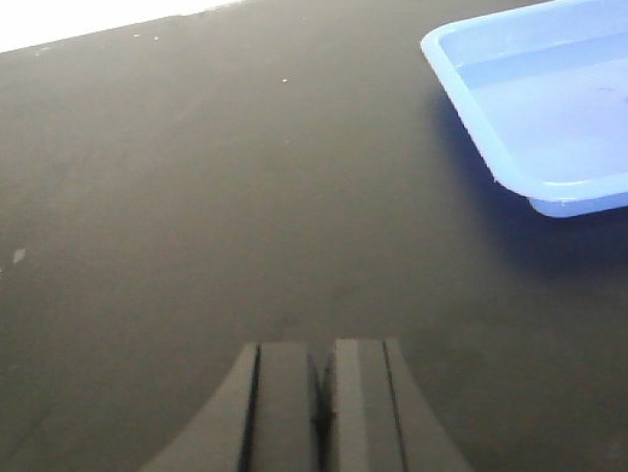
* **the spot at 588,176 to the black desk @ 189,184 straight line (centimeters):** 26
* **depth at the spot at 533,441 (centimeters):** 22
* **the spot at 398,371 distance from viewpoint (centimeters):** 10
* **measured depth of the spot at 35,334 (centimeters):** 33
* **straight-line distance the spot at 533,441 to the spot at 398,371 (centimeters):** 15
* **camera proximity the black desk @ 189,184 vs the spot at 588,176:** spot at 588,176
